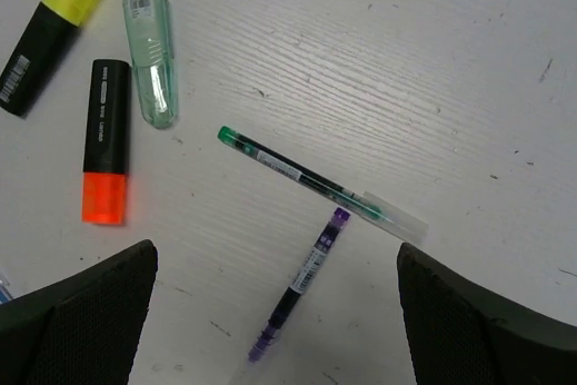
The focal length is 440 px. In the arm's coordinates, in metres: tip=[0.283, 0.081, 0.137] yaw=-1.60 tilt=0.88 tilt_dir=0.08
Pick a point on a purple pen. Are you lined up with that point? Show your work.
Purple pen: at (300, 291)
Going straight down, the gripper lands at: (309, 228)
Offset right in the image ≈ -0.005 m
Offset up in the image ≈ -0.040 m
Image right, in the arm's axes = (cos(yaw), sin(yaw)) = (cos(-1.60), sin(-1.60)) = (-0.029, -1.000)
Image up, in the arm's axes = (-sin(yaw), cos(yaw)) = (1.000, -0.029)
Move = offset right × image right + offset up × image up = -0.005 × (-0.029, -1.000) + (-0.040) × (1.000, -0.029) = (-0.040, 0.006) m
Goal = tip + move = (0.283, 0.081) + (-0.040, 0.006) = (0.243, 0.087) m
Length of the move = √((-0.040)² + 0.006²) = 0.040 m
Lined up (within 0.02 m)? 0.040 ≥ 0.02, so no
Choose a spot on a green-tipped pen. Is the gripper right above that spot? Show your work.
Green-tipped pen: at (322, 183)
Going straight down, the gripper lands at: (309, 228)
Offset right in the image ≈ 0.008 m
Offset up in the image ≈ 0.027 m
Image right, in the arm's axes = (cos(yaw), sin(yaw)) = (cos(-1.60), sin(-1.60)) = (-0.029, -1.000)
Image up, in the arm's axes = (-sin(yaw), cos(yaw)) = (1.000, -0.029)
Move = offset right × image right + offset up × image up = 0.008 × (-0.029, -1.000) + 0.027 × (1.000, -0.029) = (0.027, -0.009) m
Goal = tip + move = (0.283, 0.081) + (0.027, -0.009) = (0.310, 0.072) m
Length of the move = √(0.027² + (-0.009)²) = 0.028 m
Lined up (within 0.02 m)? 0.028 ≥ 0.02, so no
